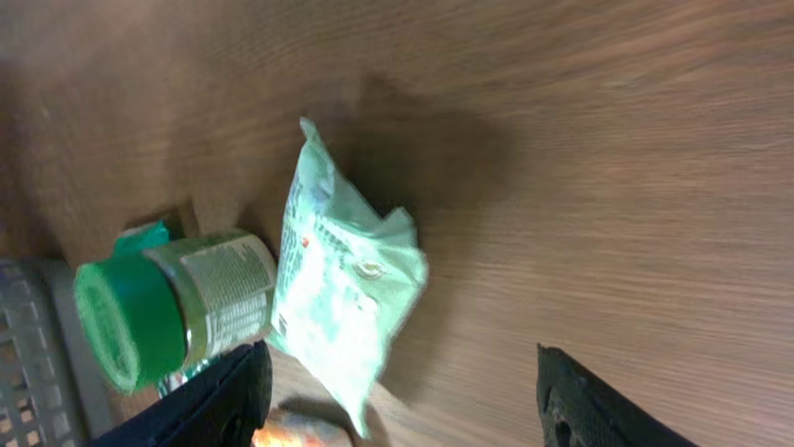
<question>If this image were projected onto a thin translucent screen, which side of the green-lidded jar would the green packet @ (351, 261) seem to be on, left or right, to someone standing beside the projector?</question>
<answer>Right.</answer>
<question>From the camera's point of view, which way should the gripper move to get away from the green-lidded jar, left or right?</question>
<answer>Right.</answer>
